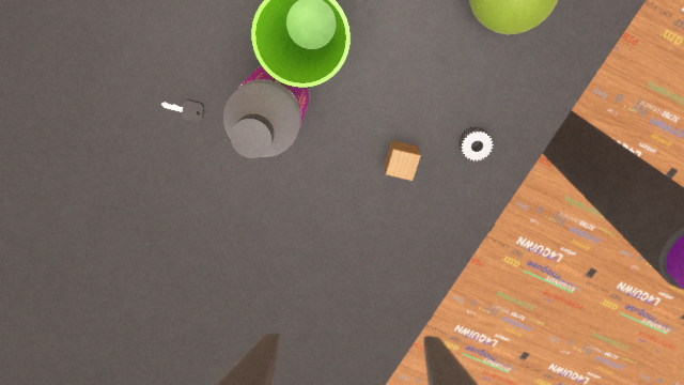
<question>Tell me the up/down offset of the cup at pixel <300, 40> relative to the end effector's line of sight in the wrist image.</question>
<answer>4.9 centimetres up</answer>
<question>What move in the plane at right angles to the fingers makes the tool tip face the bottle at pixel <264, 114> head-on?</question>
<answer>7.4 centimetres left, 0.7 centimetres up</answer>
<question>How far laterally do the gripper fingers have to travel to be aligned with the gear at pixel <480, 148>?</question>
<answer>11.5 centimetres right</answer>
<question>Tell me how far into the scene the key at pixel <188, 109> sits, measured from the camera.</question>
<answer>50.6 centimetres</answer>
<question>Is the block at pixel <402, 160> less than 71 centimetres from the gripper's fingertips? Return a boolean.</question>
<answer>true</answer>
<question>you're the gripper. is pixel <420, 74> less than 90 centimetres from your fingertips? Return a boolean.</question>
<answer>true</answer>
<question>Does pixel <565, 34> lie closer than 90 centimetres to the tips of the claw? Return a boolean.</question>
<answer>true</answer>
